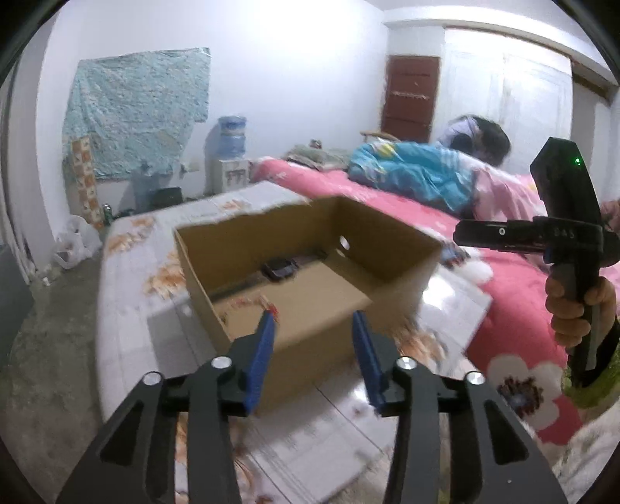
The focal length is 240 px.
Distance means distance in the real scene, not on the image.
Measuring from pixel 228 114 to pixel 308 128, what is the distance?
0.899 metres

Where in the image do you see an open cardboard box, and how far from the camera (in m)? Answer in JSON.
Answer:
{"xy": [387, 248], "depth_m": 0.377}

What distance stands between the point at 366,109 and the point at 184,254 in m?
3.174

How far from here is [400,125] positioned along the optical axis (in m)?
2.531

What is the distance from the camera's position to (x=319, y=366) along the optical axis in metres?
0.212

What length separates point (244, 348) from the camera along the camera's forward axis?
0.282 feet

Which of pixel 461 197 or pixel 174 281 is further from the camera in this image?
pixel 461 197

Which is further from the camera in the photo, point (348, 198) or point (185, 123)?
point (185, 123)

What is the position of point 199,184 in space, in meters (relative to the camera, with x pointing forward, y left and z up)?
(1.943, 1.022, 0.710)

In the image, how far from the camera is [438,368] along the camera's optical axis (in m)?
0.255

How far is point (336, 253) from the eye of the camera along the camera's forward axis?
0.465 m

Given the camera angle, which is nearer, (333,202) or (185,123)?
(333,202)

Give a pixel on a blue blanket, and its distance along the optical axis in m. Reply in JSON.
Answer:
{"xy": [419, 170], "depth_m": 0.724}

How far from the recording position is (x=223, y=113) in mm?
1711

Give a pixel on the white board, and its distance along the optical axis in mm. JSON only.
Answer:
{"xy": [128, 271], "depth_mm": 351}

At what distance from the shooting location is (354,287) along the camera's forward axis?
0.380m

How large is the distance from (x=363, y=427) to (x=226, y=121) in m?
2.095

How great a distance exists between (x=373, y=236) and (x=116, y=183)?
209.6 centimetres

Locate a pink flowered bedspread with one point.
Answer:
[515,310]

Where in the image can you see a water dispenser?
(232, 154)

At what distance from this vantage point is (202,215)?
58.9 cm

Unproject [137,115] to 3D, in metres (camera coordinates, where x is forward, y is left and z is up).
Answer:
(1.258, 1.392, 1.176)
